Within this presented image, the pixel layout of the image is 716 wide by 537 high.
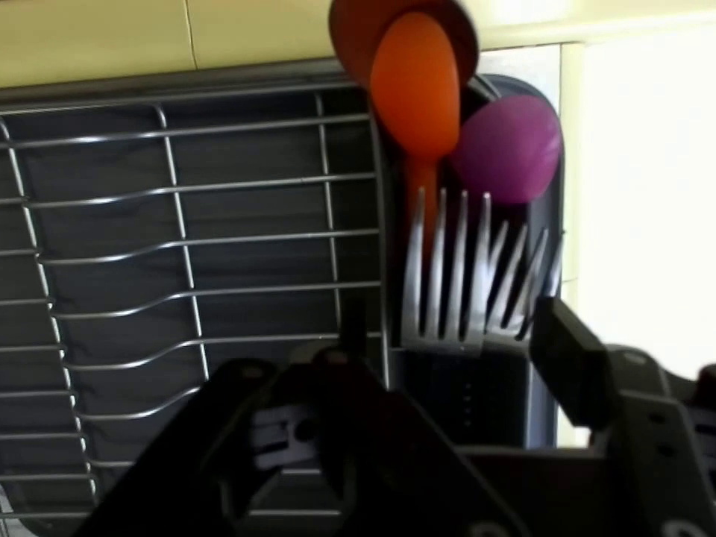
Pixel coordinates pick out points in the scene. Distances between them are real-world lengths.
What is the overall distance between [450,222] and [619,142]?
0.656 feet

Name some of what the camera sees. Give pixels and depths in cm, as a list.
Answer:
- purple spoon (512, 149): 16.8 cm
- orange spoon (418, 89): 16.2 cm

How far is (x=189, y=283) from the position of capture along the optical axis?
32.2cm

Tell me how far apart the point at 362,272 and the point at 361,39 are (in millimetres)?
169

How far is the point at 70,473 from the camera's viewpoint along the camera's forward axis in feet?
1.19

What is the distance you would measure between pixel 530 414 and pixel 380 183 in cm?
10.3

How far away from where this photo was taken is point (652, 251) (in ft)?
1.17

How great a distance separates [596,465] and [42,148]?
0.32 meters

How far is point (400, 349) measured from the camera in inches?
8.26

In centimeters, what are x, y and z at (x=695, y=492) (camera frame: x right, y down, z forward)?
(4.6, 3.1, 7.6)

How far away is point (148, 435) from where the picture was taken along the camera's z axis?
1.143 feet

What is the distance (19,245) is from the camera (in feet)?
1.06

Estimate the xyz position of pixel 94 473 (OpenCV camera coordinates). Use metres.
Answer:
(-0.175, 0.137, 0.360)

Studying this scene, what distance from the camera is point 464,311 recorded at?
0.19 metres

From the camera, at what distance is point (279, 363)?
1.089ft

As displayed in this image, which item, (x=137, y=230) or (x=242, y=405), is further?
(x=137, y=230)

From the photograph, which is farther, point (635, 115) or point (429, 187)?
point (635, 115)

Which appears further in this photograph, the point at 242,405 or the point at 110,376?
the point at 110,376
